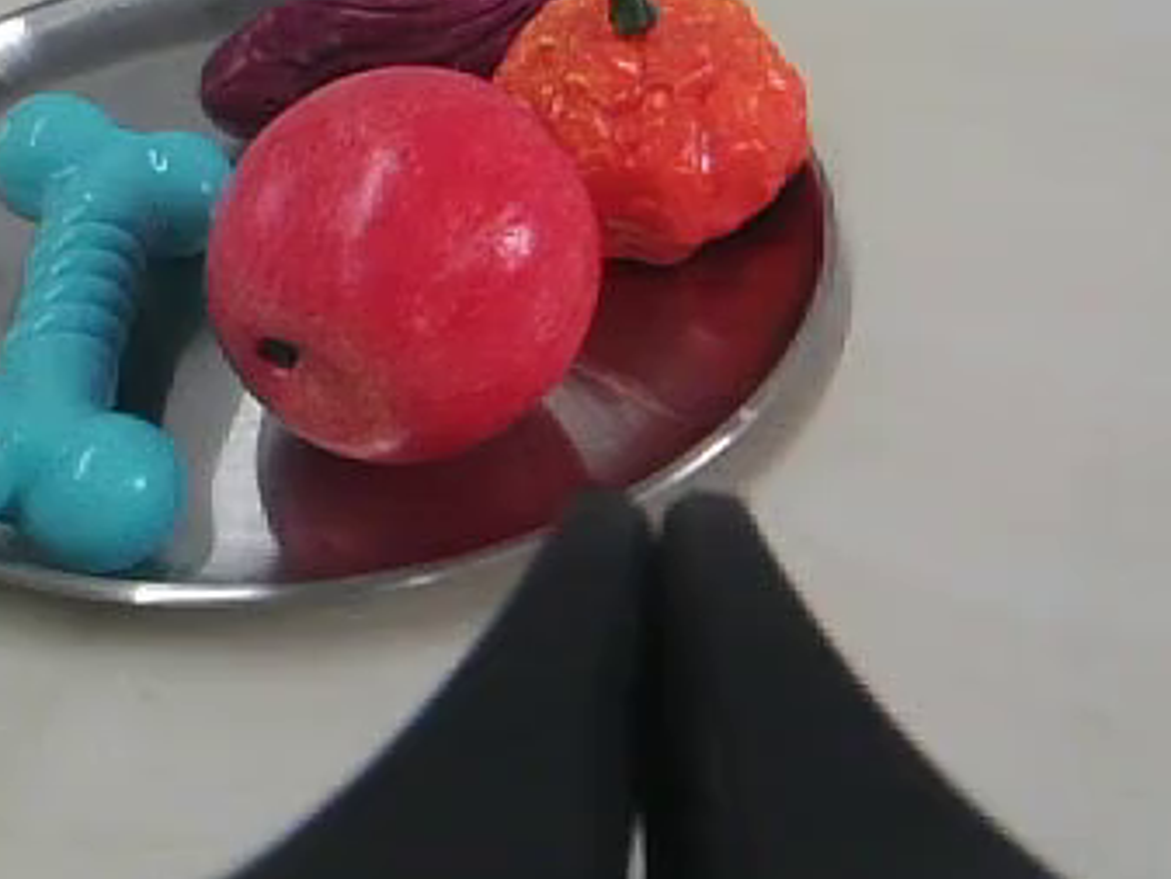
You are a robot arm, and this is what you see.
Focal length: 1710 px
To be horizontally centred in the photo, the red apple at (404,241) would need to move right.
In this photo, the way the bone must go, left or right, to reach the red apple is right.
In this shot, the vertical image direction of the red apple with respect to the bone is up.
